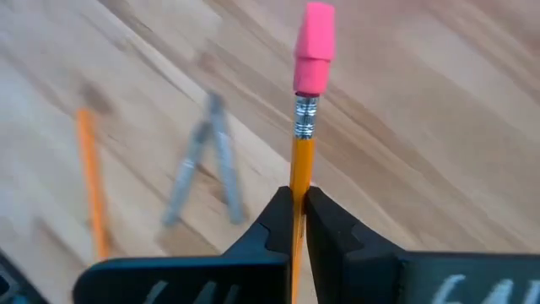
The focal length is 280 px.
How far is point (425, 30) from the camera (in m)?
0.13
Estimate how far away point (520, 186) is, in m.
0.13
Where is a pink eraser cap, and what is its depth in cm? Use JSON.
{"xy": [314, 51], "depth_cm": 7.8}
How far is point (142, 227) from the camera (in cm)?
22.5
